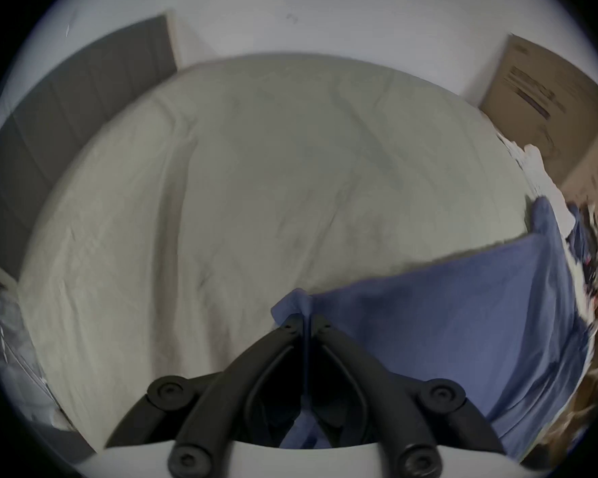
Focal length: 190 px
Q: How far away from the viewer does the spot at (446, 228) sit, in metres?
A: Roughly 0.156 metres from the viewpoint.
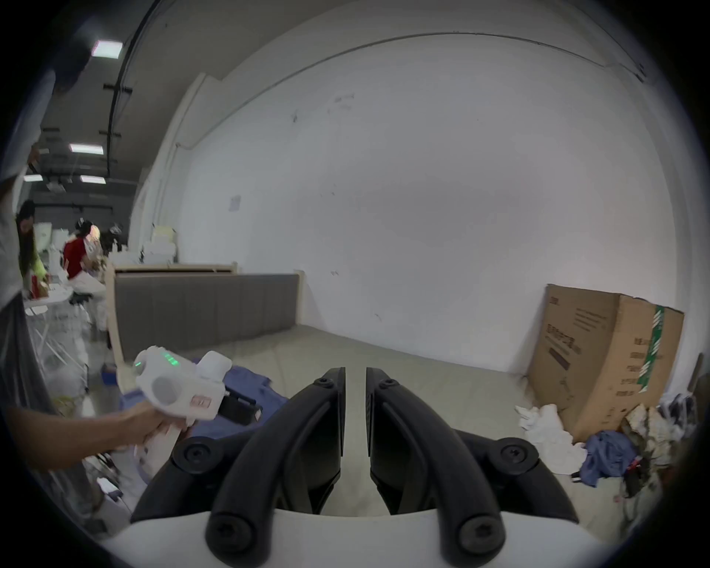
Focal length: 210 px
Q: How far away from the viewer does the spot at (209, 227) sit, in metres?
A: Roughly 2.211 metres from the viewpoint.
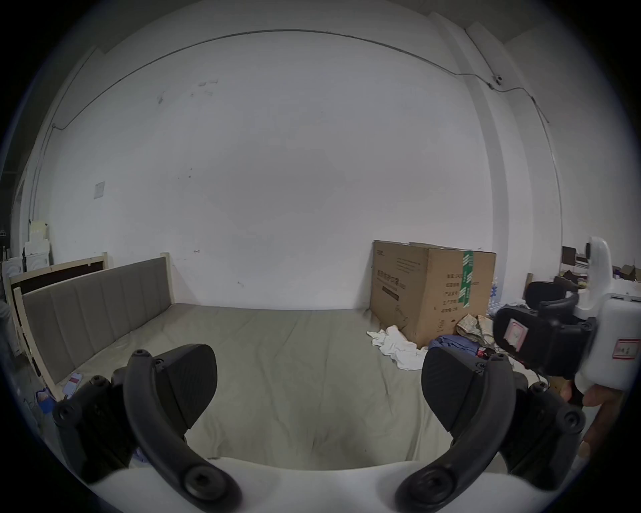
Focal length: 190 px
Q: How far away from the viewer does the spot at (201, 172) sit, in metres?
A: Roughly 1.092 metres from the viewpoint.
